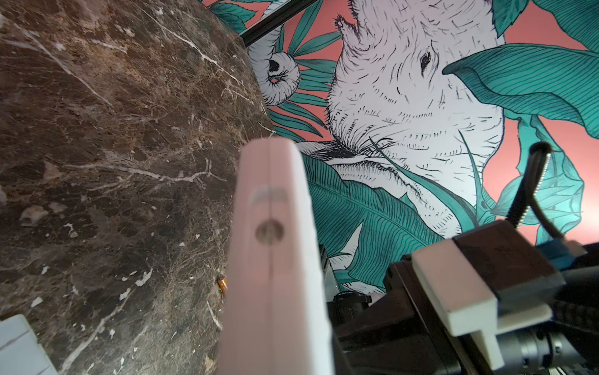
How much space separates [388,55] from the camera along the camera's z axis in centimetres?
68.5

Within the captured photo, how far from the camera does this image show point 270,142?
0.080 metres

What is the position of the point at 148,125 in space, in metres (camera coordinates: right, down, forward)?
(-0.196, -0.075, 0.279)

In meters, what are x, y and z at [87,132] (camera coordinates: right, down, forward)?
(-0.210, -0.050, 0.209)

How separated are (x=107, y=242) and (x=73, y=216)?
1.34 inches

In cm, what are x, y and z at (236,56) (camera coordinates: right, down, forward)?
(-17.9, -34.2, 61.6)

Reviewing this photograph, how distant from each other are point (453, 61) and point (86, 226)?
2.765 feet

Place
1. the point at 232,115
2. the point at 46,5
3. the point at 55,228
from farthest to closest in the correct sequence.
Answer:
the point at 232,115
the point at 46,5
the point at 55,228

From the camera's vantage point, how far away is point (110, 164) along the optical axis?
222mm

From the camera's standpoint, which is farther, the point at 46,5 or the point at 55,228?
the point at 46,5

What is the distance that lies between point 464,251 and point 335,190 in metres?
0.681

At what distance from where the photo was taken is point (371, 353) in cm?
15.6

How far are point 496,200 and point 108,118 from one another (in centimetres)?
89.4

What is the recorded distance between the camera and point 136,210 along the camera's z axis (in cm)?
23.4

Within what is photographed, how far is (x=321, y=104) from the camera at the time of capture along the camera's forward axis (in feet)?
2.478

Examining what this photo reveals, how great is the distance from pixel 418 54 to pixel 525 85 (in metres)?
0.269

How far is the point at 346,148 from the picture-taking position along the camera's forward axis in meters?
0.760

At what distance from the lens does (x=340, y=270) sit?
0.842m

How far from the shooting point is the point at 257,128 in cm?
60.0

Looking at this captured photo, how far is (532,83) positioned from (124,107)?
89.1 centimetres

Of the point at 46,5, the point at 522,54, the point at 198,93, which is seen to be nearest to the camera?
the point at 46,5

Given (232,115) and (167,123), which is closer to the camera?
(167,123)

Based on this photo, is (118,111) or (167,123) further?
(167,123)
